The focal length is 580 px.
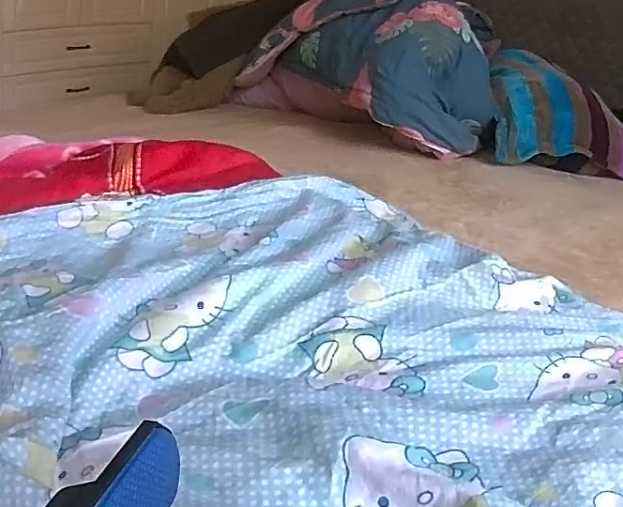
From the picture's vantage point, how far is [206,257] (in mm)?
571

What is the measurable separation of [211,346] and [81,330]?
4.07 inches

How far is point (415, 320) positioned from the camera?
47.0cm

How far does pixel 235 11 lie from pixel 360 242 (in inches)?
51.59

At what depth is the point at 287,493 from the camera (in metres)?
0.298

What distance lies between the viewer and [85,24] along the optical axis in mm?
2528

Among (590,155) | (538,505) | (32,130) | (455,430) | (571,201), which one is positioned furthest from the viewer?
(32,130)

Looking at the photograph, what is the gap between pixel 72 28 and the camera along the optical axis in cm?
249.4

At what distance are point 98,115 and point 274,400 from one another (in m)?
1.414

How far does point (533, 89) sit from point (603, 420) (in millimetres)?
1034

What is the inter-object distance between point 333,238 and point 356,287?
0.422 feet

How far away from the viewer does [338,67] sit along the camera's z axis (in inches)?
52.80

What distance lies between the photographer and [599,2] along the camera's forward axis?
1.583 m

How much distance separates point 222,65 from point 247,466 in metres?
1.493

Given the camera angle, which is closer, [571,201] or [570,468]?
[570,468]

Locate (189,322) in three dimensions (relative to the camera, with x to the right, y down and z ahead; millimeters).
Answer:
(-99, 54, 455)

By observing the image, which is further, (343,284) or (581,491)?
(343,284)

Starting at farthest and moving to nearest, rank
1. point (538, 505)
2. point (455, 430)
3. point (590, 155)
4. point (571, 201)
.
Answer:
point (590, 155), point (571, 201), point (455, 430), point (538, 505)

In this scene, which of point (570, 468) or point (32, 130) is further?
point (32, 130)

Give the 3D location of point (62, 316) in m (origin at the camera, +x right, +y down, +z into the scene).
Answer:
(-0.185, 0.044, 0.397)

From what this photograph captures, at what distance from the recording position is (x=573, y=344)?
1.443ft

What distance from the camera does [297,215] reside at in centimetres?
67.6

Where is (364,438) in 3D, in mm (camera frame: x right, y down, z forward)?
(28, 105, 316)
